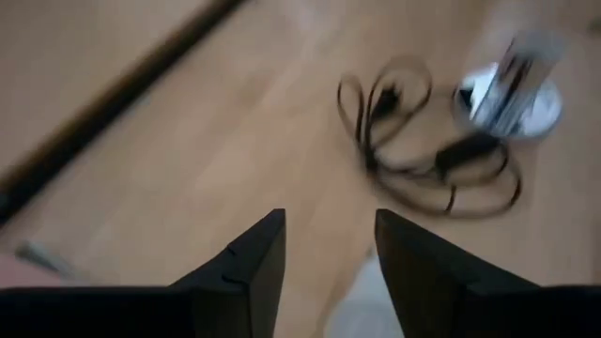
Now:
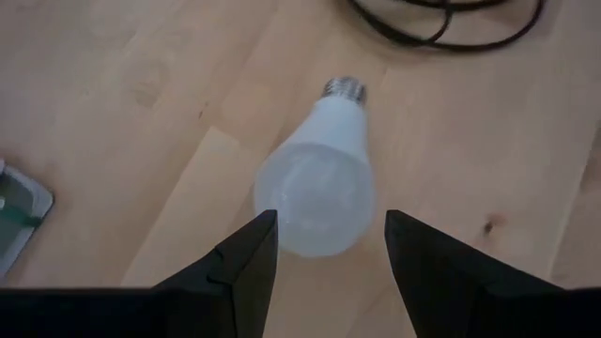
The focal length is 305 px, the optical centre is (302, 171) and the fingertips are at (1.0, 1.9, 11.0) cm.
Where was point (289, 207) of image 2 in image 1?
out of view
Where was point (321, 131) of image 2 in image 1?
[367, 286]
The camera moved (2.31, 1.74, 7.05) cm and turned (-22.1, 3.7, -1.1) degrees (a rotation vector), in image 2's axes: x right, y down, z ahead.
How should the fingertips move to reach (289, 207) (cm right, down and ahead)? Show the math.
Match in image 1: out of view, so can't triangulate
Depth by eye ≈ 12.1 cm
Right of the camera = (x − centre x) × depth / focal length = (289 − 302) × 12.1 / 305 = -0.5 cm
Down from the camera = (y − centre y) × depth / focal length = (207 − 171) × 12.1 / 305 = 1.4 cm
From the fingertips = (right, down, depth) − fingertips = (-0.5, 1.4, 12.1) − (1.0, 1.9, 11.0) = (-1.5, -0.5, 1.1) cm
If I closed now, would that point be between the fingertips? maybe
